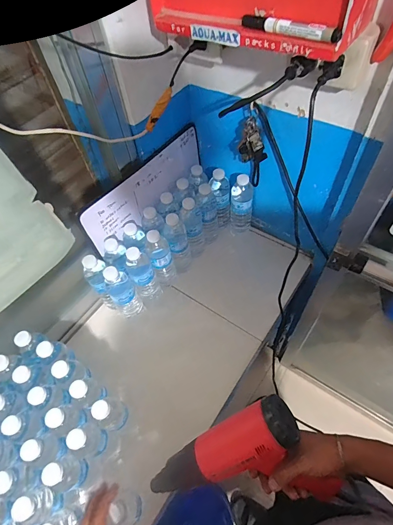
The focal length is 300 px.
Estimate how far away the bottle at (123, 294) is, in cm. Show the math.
Edges: (109, 266), (134, 315)
True span across the view ≈ 13.6 cm
Span in the image = √((134 − 109)² + (315 − 266)²) = 55 px
Distance from the camera = focal length × true span ÷ span in the image = 300 × 13.6 ÷ 55 = 74.2 cm
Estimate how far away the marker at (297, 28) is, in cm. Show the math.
Edges: (241, 20), (341, 37)
True span across the view ≈ 13.4 cm
Span in the image = √((341 − 241)² + (37 − 20)²) = 101 px
Distance from the camera = focal length × true span ÷ span in the image = 300 × 13.4 ÷ 101 = 39.8 cm
